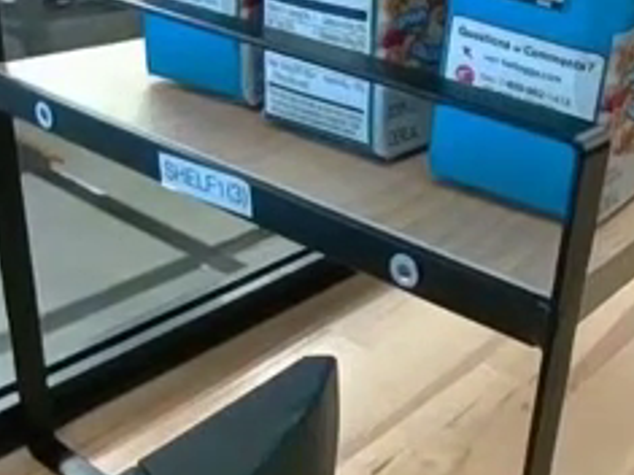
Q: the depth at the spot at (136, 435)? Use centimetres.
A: Roughly 35.4 centimetres
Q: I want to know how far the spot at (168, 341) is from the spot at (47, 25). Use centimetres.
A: Roughly 340.3 centimetres
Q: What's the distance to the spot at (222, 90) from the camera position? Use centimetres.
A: Roughly 24.3 centimetres
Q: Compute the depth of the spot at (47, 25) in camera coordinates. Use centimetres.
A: Roughly 355.5 centimetres
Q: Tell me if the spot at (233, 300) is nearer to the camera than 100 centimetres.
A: Yes
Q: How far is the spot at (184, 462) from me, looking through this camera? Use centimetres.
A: Roughly 7.8 centimetres
